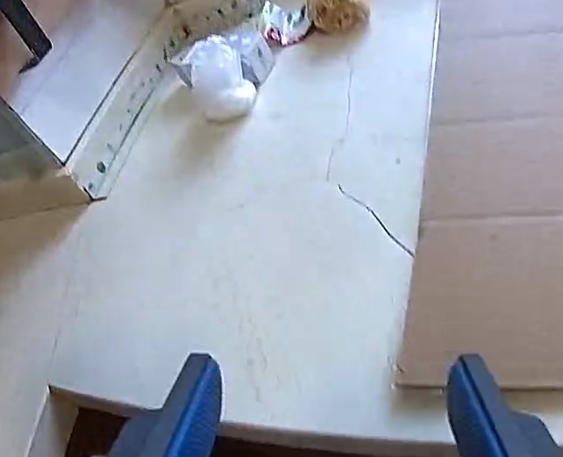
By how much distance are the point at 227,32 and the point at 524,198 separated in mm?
422

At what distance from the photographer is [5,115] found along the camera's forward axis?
0.428m

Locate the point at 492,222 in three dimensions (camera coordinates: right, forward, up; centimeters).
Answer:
(11.7, 28.3, 0.3)

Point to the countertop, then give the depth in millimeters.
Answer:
[243, 272], 353 millimeters

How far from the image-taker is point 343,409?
0.877 ft

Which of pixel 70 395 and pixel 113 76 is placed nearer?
pixel 70 395

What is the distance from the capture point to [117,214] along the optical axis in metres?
0.459

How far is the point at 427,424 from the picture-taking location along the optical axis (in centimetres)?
24.3

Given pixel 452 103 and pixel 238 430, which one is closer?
pixel 238 430

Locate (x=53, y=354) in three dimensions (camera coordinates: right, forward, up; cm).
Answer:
(-18.3, 39.3, -9.9)

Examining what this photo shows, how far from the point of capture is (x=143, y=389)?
33.4 cm

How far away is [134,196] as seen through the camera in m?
0.463

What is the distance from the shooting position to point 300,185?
37.8 centimetres

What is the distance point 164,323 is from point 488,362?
0.705 ft

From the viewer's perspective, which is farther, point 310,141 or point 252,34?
point 252,34

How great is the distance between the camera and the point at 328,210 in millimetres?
354

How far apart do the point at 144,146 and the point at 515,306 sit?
376mm

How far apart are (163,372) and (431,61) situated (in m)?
0.302
